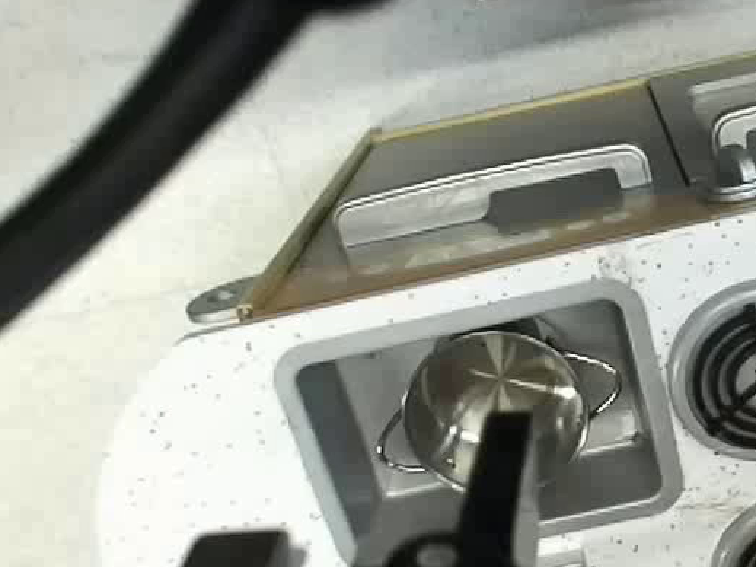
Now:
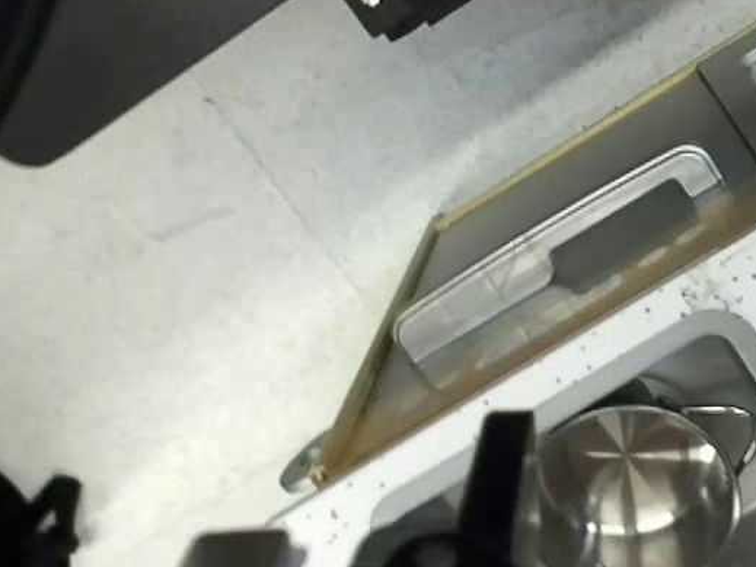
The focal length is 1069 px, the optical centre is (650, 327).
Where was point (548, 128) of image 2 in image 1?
[501, 86]
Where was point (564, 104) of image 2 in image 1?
[522, 70]
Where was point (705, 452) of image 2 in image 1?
[568, 392]
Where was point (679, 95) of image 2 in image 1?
[626, 99]
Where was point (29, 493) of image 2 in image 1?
out of view
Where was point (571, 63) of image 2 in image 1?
[541, 37]
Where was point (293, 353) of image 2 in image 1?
[197, 206]
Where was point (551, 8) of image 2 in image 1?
out of view
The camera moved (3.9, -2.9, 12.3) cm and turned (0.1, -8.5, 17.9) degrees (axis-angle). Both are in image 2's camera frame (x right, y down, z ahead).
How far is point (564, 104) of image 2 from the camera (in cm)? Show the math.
Same point in image 1: (522, 70)
Lens distortion: small
With the camera's turn undone = (522, 70) rotated by (-0.1, 8.5, -17.9) degrees = (607, 102)
Disparity in x = 607 - 564 = 43 px
Pixels from centre = 607 - 650 = -43 px
Depth = (focal length * move right - pixels from centre * move ahead) / disparity = (1069 * 3.9 - (-43) * 12.3) / 43 = (4169.1 - (-528.9)) / 43 = 4698 / 43 = 109.3 cm
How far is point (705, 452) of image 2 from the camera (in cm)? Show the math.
Same point in image 1: (568, 392)
Lens distortion: small
With the camera's turn undone = (568, 392) rotated by (-0.1, 8.5, -17.9) degrees = (749, 391)
Disparity in y = 391 - 452 = -61 px
Pixels from centre = 391 - 327 = 64 px
Depth = (focal length * move down - pixels from centre * move ahead) / disparity = (1069 * (-2.9) - 64 * 12.3) / (-61) = (-3100.1 - 787.2) / (-61) = -3887.3 / (-61) = 63.7 cm
